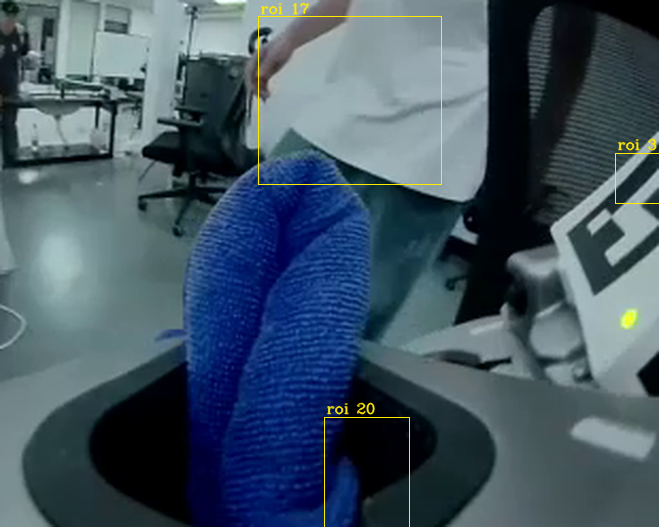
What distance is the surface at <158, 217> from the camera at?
About 5.7 ft.

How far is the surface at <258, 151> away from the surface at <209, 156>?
approx 5.0 ft

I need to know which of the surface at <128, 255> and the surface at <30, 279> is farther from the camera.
The farther one is the surface at <128, 255>.

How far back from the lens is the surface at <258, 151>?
Looks like 9.8 ft.

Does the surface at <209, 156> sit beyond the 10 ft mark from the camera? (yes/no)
No

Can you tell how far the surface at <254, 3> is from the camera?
Roughly 8.3 ft from the viewpoint.

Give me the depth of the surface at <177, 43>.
7.1 ft, roughly.

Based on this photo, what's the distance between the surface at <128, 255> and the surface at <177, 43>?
~7.0 ft

